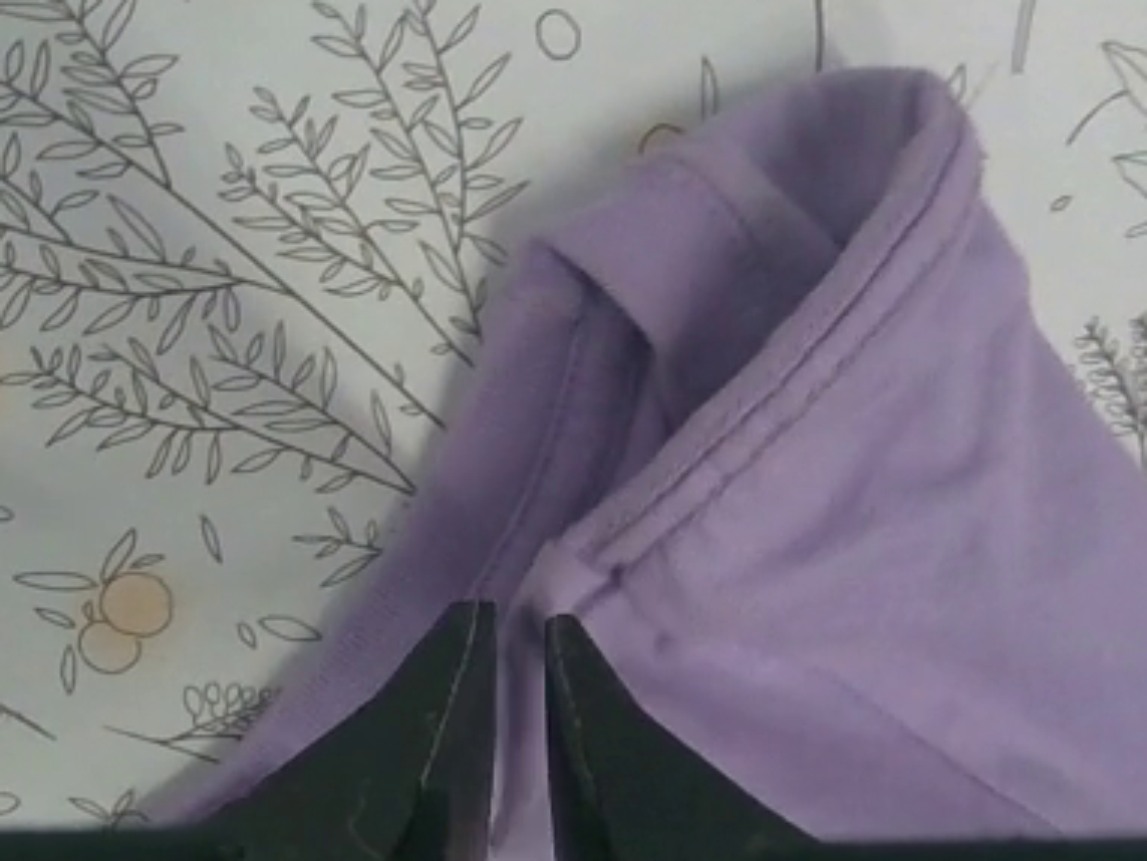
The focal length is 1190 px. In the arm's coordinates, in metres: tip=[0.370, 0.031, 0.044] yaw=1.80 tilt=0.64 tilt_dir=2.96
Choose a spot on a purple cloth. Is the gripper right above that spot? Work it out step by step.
Purple cloth: pixel (775, 438)
Going straight down, the gripper lands at: (463, 571)
Error right in the image ~ 0.035 m
Error up in the image ~ 0.024 m
Image right, in the arm's axes = (cos(yaw), sin(yaw)) = (cos(1.80), sin(1.80)) = (-0.227, 0.974)
Image up, in the arm's axes = (-sin(yaw), cos(yaw)) = (-0.974, -0.227)
Move = error right * image right + error up * image up = 0.035 * (-0.227, 0.974) + 0.024 * (-0.974, -0.227) = (-0.031, 0.029) m
Goal = tip + move = (0.370, 0.031) + (-0.031, 0.029) = (0.339, 0.060) m
Distance to move = sqrt((-0.031)**2 + 0.029**2) = 0.042 m
Lined up (within 0.02 m)? 0.042 >= 0.02, so no
